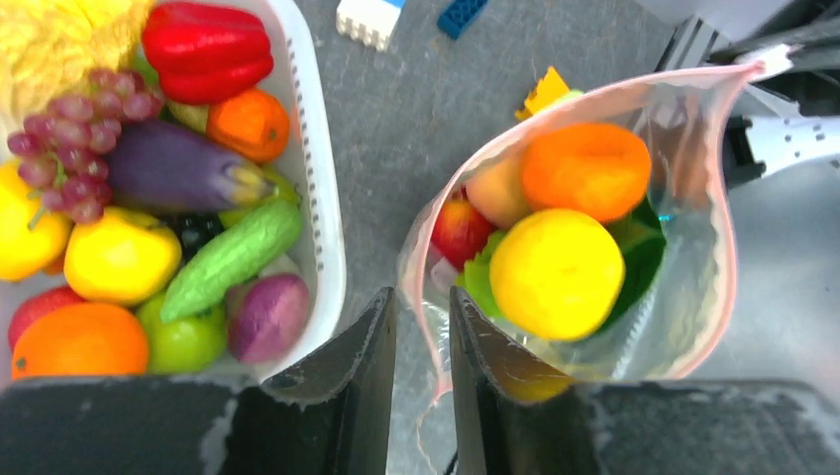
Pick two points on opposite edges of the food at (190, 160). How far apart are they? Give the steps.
True size ≈ 6.2 cm
Edges: (179, 211), (197, 133)
Apparent size = √((197 - 179)² + (211 - 133)²) = 80 px
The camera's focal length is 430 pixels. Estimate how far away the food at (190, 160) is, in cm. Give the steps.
Distance = focal length × true size / apparent size = 430 × 6.2 / 80 = 33.3 cm
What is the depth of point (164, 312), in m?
0.313
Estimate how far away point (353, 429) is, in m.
0.082
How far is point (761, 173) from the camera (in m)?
0.405
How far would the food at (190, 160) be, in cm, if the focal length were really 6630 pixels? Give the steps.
Distance = focal length × true size / apparent size = 6630 × 6.2 / 80 = 513.8 cm
